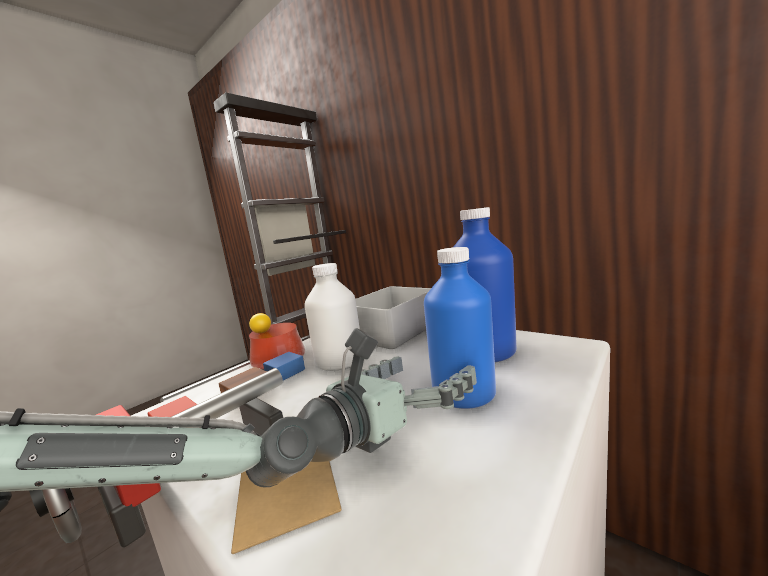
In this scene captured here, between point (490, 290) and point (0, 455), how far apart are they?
0.54 metres

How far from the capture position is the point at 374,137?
1.31 meters

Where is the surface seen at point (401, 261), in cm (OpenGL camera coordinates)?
(7.5, 11.4, -137.1)

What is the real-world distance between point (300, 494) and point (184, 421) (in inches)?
5.88

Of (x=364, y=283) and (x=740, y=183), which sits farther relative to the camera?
(x=364, y=283)

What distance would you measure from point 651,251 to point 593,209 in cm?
17.8

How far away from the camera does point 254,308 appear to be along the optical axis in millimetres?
2348

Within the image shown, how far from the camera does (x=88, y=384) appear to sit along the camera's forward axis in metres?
2.20

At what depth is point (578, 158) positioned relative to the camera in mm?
888

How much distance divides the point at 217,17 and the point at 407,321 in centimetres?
271.3

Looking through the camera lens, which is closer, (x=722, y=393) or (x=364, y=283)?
(x=722, y=393)

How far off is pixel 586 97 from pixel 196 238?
2.79 meters

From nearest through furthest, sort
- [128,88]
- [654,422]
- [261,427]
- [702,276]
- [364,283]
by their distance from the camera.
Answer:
[261,427]
[702,276]
[654,422]
[364,283]
[128,88]

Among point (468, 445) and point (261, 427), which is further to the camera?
point (261, 427)

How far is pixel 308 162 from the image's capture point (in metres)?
1.53

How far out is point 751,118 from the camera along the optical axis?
0.68 metres

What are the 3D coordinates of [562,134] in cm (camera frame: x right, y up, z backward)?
(50.2, 43.1, -89.8)

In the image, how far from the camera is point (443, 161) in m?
1.14

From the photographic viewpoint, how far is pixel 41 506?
0.27 meters

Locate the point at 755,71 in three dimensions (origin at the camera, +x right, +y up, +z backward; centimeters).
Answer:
(76.8, 44.8, -66.1)

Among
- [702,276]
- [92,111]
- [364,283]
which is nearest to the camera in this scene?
[702,276]

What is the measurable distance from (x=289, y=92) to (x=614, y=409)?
186.7 cm

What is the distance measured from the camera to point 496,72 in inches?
38.09
